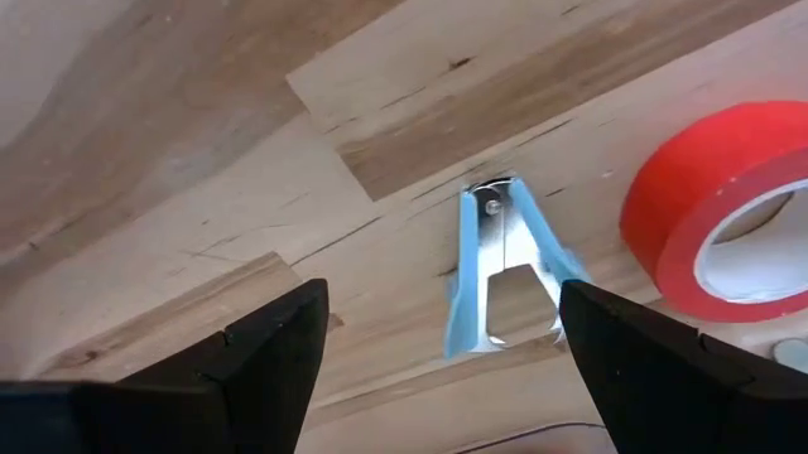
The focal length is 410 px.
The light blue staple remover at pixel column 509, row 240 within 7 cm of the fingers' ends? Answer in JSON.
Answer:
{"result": true}
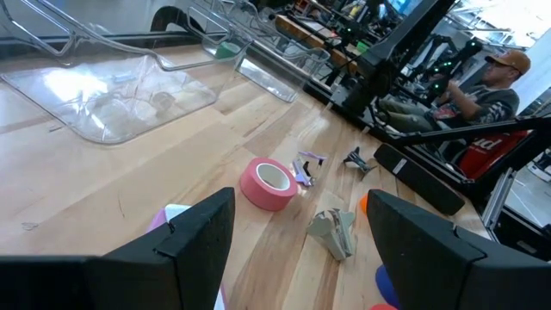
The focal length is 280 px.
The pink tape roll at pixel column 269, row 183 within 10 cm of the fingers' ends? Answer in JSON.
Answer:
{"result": false}
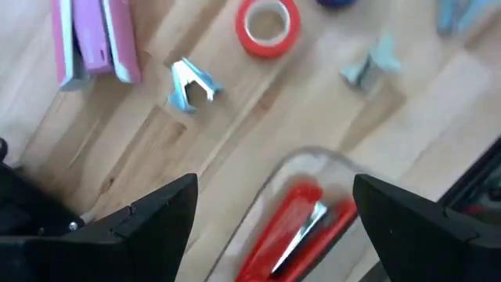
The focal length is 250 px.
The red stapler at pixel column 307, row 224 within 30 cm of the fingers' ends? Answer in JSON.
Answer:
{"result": true}
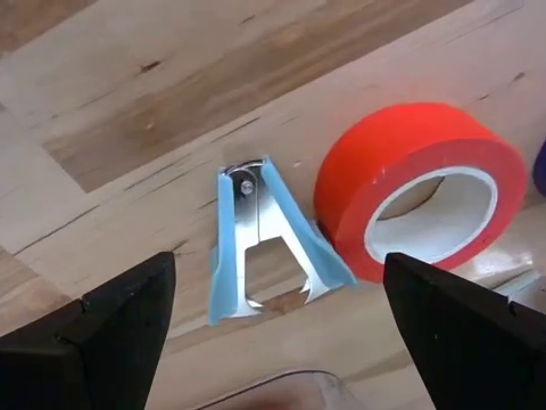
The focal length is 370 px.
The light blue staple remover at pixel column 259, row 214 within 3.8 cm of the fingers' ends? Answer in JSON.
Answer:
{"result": true}
